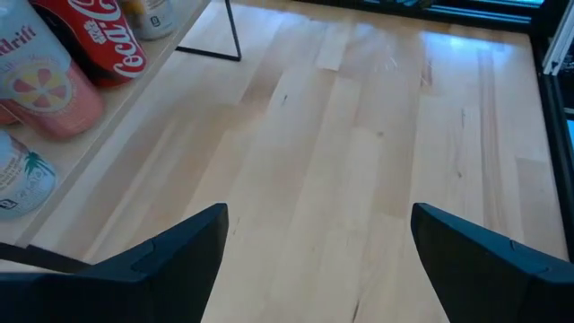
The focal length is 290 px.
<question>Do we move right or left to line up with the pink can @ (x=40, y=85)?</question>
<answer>left</answer>
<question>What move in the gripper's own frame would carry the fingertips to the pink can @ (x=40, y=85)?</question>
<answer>left 20.0 cm, up 3.7 cm, forward 12.9 cm</answer>
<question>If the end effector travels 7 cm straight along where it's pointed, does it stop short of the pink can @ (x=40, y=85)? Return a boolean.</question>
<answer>true</answer>
